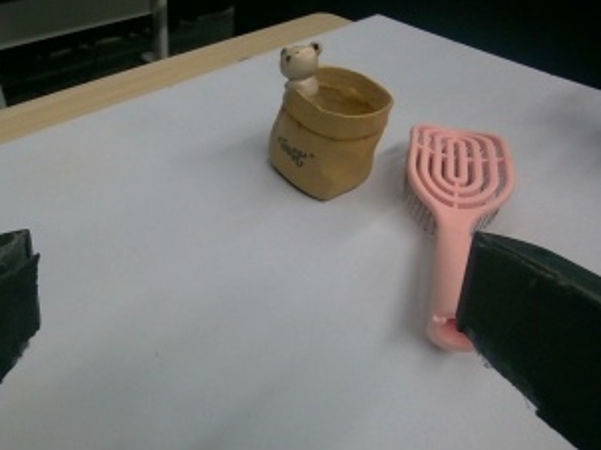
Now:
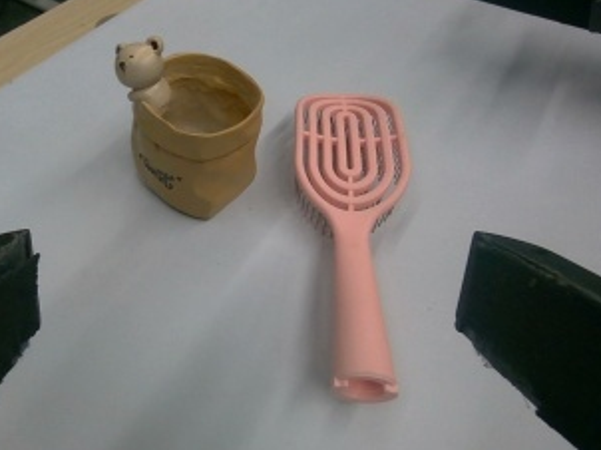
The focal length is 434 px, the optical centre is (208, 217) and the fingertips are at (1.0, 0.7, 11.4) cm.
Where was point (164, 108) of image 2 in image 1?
[311, 97]
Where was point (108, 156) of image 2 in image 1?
[243, 146]
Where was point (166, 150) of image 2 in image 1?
[307, 128]
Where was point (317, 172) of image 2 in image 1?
[427, 175]
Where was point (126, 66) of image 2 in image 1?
[291, 59]
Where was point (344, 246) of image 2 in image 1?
[447, 232]
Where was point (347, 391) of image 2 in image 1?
[443, 333]
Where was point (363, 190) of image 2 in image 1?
[468, 193]
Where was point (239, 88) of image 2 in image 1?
[371, 97]
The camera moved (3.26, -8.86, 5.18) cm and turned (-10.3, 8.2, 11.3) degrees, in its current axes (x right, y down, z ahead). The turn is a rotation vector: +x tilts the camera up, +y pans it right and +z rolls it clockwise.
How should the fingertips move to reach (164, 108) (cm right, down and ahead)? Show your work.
Same point in image 1: (311, 97)
Lens distortion: small
With the camera's turn undone = (311, 97) rotated by (10.3, -8.2, -11.3) degrees = (218, -2)
Shift in y = -2 - 108 = -110 px
Pixels from centre = -2 - 217 = -219 px
Depth = (focal length · move down - pixels from centre · move ahead) / shift = (434 · (-8.86) - (-219) · 5.18) / (-110) = (-3845.24 - (-1134.42)) / (-110) = -2710.82 / (-110) = 24.6 cm
Right of the camera = (x - centre x) · depth / focal length = (164 - 208) · 24.6 / 434 = -2.5 cm
Down from the camera = (y - centre y) · depth / focal length = (108 - 217) · 24.6 / 434 = -6.2 cm
Offset = (right, down, depth) - fingertips = (-2.5, -6.2, 24.6) - (1.0, 0.7, 11.4) = (-3.5, -6.9, 13.2) cm
Between the fingers? no
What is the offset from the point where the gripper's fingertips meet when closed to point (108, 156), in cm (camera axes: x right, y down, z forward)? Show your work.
Same point in image 1: (243, 146)
Lens distortion: small
With the camera's turn undone = (243, 146) rotated by (10.3, -8.2, -11.3) degrees = (158, 63)
Shift in y = 63 - 156 = -93 px
Pixels from centre = 63 - 217 = -154 px
Depth = (focal length · move down - pixels from centre · move ahead) / shift = (434 · (-8.86) - (-154) · 5.18) / (-93) = (-3845.24 - (-797.72)) / (-93) = -3047.52 / (-93) = 32.8 cm
Right of the camera = (x - centre x) · depth / focal length = (108 - 208) · 32.8 / 434 = -7.6 cm
Down from the camera = (y - centre y) · depth / focal length = (156 - 217) · 32.8 / 434 = -4.6 cm
Offset = (right, down, depth) - fingertips = (-7.6, -4.6, 32.8) - (1.0, 0.7, 11.4) = (-8.6, -5.3, 21.4) cm
Between the fingers? no
